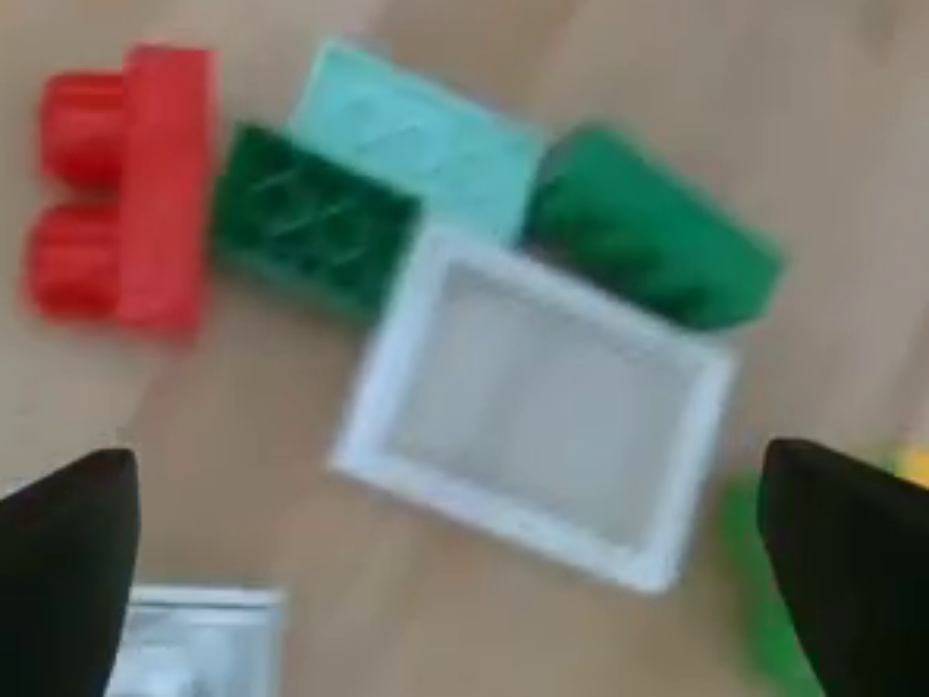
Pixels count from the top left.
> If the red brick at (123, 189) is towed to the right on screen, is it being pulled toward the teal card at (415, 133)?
yes
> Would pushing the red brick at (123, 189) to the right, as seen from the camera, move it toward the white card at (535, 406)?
yes
